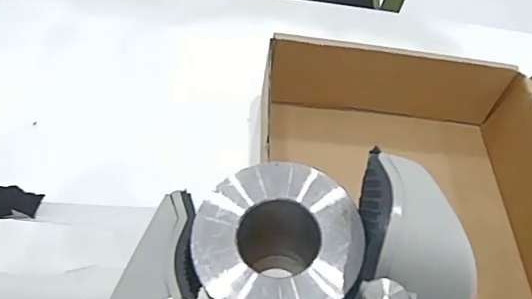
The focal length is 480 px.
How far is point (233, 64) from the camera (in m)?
0.437
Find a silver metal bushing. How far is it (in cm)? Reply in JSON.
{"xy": [278, 237], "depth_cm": 12.2}
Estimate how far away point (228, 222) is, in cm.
10.9
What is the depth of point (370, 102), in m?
0.417
